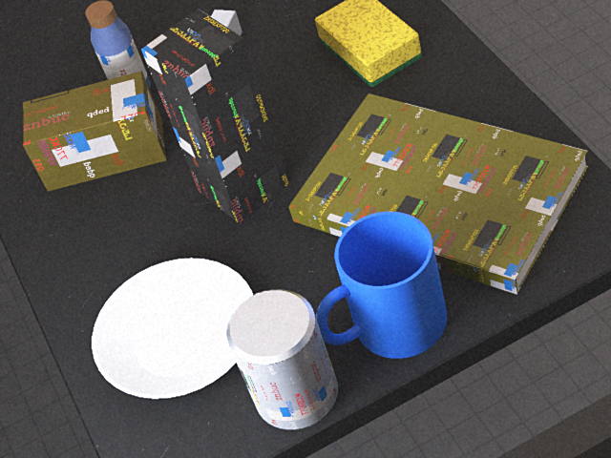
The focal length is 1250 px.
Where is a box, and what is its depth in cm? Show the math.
Location: (93, 131)
Endpoints: (25, 149), (159, 114)
Span in the image = √((159 − 25)² + (149 − 114)²) = 138 px
True span ≈ 14.6 cm
Depth = focal length × true span ÷ span in the image = 1250 × 14.6 ÷ 138 = 132.2 cm
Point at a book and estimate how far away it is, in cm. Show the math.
Location: (446, 185)
Endpoints: (330, 150), (555, 223)
Span in the image = √((555 − 330)² + (223 − 150)²) = 237 px
True span ≈ 23.7 cm
Depth = focal length × true span ÷ span in the image = 1250 × 23.7 ÷ 237 = 125.0 cm
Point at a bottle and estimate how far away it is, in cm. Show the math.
Location: (113, 42)
Endpoints: (97, 55), (133, 40)
Span in the image = √((133 − 97)² + (55 − 40)²) = 39 px
True span ≈ 4.1 cm
Depth = focal length × true span ÷ span in the image = 1250 × 4.1 ÷ 39 = 131.4 cm
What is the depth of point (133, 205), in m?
1.283
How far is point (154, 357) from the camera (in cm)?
114.7
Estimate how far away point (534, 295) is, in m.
1.110
